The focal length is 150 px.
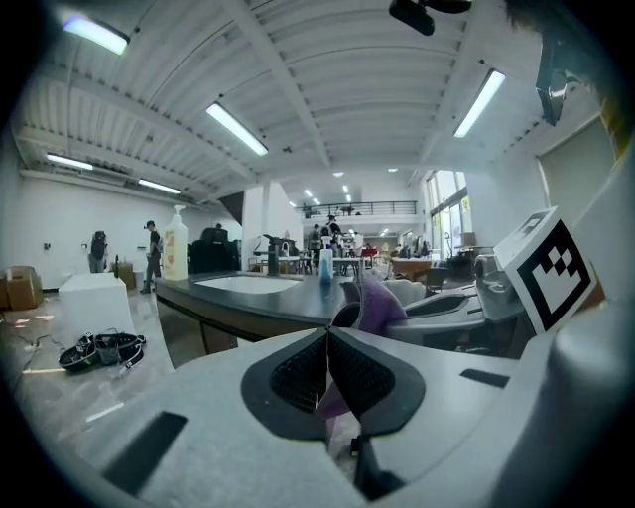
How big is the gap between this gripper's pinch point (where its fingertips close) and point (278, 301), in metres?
0.26

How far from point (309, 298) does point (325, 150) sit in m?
2.98

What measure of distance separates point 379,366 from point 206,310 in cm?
44.7

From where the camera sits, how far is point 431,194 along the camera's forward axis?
4676mm

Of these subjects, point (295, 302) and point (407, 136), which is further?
point (407, 136)

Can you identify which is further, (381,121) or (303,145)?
(303,145)

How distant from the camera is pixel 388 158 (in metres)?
2.65

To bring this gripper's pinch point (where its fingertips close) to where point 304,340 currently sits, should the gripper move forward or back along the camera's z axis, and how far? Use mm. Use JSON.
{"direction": "back", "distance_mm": 21}

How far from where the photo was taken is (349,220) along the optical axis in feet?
17.42

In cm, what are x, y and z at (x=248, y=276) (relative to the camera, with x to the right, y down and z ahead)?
(-40.2, 12.4, 74.1)

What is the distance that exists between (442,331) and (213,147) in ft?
12.10

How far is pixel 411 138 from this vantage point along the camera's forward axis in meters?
2.08

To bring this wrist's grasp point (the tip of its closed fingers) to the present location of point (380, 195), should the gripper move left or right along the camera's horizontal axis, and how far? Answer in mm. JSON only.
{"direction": "right", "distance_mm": 2012}

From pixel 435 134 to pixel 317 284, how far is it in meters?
2.85

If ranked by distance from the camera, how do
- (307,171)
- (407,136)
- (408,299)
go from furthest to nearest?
(307,171), (407,136), (408,299)

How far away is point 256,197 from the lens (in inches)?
154.45

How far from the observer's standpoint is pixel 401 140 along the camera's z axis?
2.18 metres

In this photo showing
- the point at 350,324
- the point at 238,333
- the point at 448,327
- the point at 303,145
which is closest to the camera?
the point at 448,327

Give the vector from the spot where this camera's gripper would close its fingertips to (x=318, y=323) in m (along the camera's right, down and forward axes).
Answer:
(-0.018, 0.069, 0.135)

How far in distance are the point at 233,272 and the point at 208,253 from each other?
0.88 meters

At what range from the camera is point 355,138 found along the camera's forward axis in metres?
2.27

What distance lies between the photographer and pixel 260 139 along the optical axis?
2229mm

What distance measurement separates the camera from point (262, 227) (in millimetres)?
3358

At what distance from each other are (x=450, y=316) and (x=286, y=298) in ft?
1.12

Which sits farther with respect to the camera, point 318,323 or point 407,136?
point 407,136

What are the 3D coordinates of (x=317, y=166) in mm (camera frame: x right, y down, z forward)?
(-142, -1897, 3014)

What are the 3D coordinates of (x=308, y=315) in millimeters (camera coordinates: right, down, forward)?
(-30, 113, 261)
